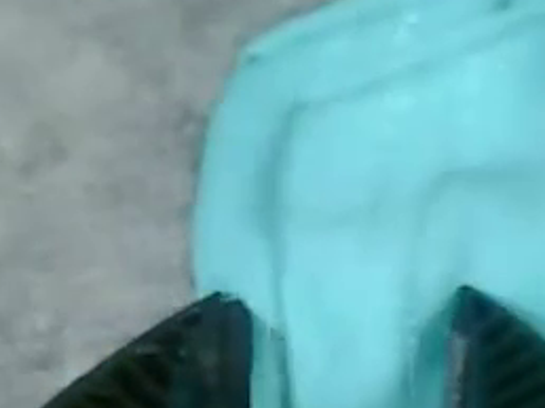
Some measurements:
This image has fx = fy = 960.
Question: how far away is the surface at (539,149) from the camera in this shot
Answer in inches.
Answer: About 4.3 in.

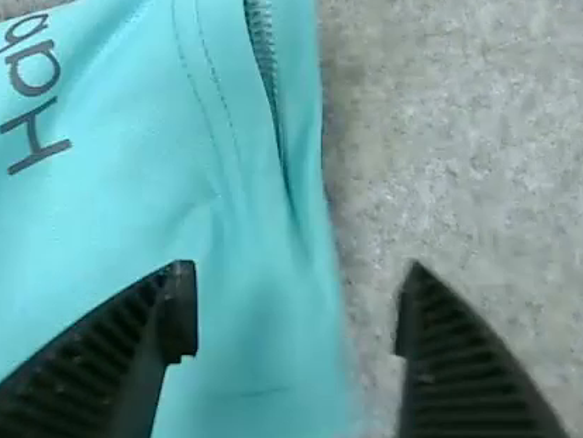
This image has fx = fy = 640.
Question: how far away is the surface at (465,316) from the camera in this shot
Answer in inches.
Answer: About 4.6 in.

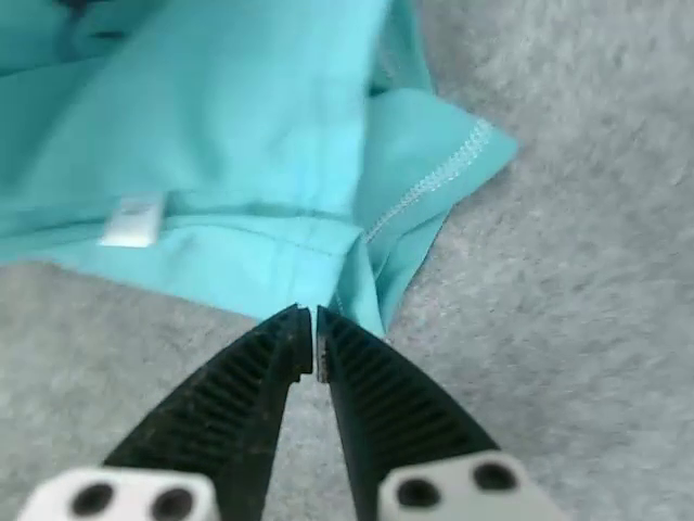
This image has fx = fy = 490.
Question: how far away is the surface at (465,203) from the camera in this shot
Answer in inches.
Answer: About 7.3 in.

